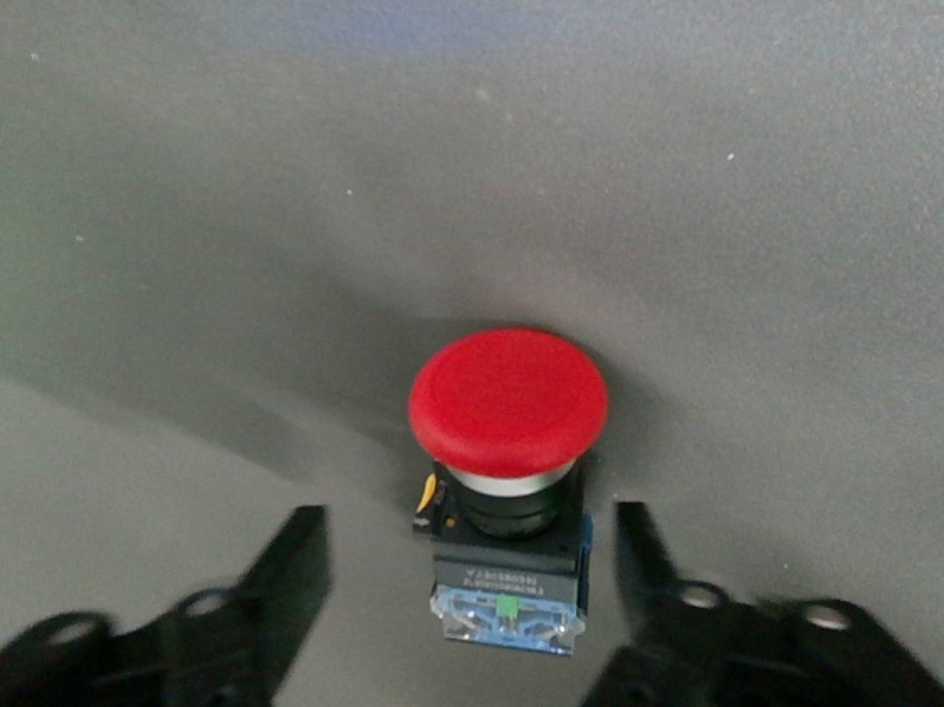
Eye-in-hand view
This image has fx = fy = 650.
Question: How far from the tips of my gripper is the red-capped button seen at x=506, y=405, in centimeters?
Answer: Approximately 6.1 centimeters.

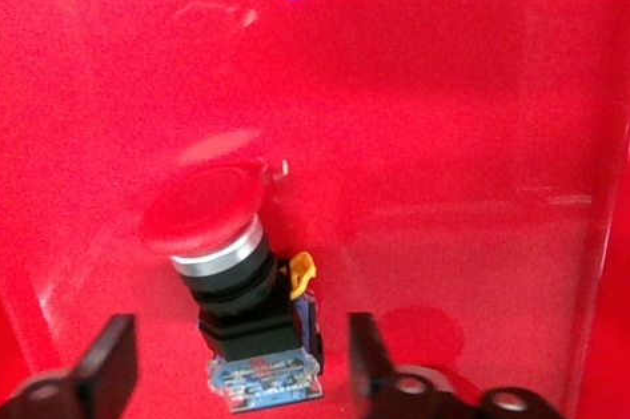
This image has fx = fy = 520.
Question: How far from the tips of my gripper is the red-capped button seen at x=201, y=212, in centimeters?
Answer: Approximately 5.5 centimeters.

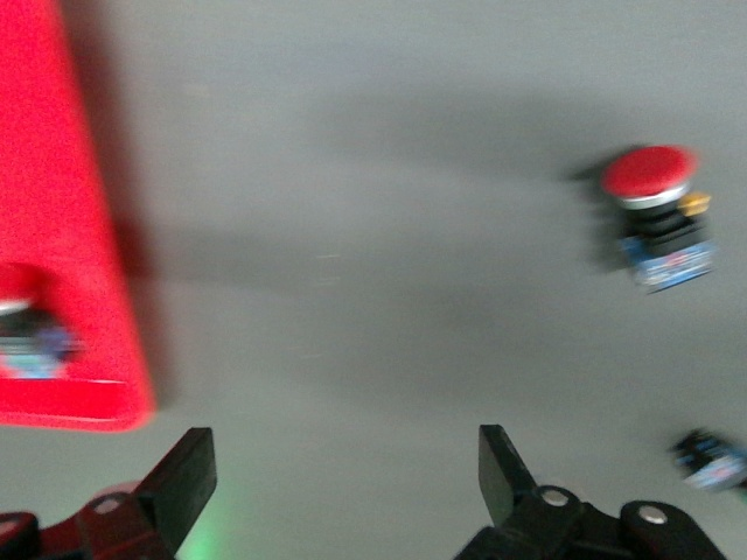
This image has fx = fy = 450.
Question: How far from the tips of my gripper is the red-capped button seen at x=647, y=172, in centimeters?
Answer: Approximately 20.7 centimeters.

